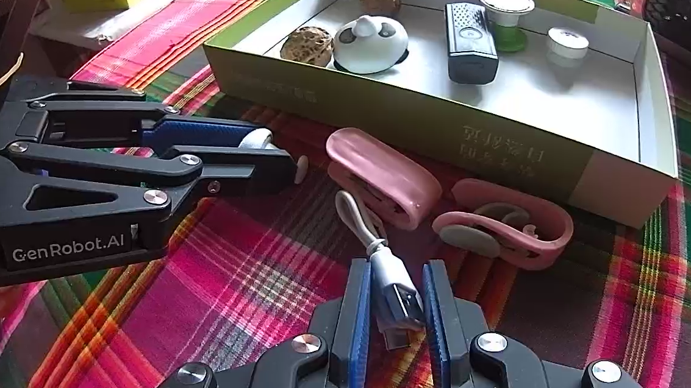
> Give me the width of the pink case @ (394, 187), please. Tell me briefly.
I'd say 22 mm.
> For this image, determine the depth of the pink case @ (394, 187). Tell me briefly.
It's about 134 mm away.
